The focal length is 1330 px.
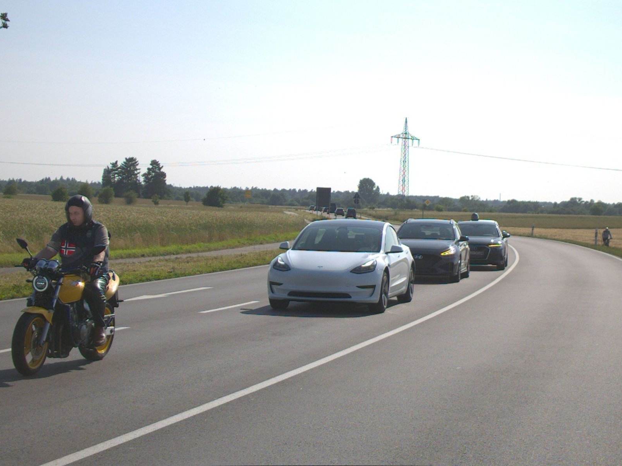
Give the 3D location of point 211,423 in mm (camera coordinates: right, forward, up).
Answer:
(-711, 9541, -1354)

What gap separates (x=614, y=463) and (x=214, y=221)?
5610cm

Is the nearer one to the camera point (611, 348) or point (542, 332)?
point (611, 348)

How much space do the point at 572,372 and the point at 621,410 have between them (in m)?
2.48

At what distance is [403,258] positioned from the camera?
858 inches

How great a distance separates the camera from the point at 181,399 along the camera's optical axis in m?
10.7

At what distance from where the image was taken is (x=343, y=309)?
21.0 metres

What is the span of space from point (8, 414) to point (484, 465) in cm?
360

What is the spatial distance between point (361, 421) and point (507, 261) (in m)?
29.8

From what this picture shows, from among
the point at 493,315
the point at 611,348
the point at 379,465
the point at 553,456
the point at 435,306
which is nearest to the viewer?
the point at 379,465

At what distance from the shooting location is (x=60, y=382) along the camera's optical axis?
11688 mm

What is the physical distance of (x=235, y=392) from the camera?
11300 mm

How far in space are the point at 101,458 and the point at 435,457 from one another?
6.86 feet

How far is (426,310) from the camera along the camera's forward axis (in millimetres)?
21439

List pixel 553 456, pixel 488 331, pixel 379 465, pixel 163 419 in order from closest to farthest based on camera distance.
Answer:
1. pixel 379 465
2. pixel 553 456
3. pixel 163 419
4. pixel 488 331

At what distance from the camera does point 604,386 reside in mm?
12370

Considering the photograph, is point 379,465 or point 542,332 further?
point 542,332

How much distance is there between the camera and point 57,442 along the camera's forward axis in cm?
864

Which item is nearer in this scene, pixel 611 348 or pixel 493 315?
pixel 611 348

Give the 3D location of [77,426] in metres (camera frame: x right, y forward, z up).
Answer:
(-1.62, 9.24, -1.33)

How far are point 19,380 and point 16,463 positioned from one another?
12.4 feet

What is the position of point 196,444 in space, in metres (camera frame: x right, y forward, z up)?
(-0.76, 8.78, -1.38)

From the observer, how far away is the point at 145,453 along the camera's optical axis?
27.5 feet
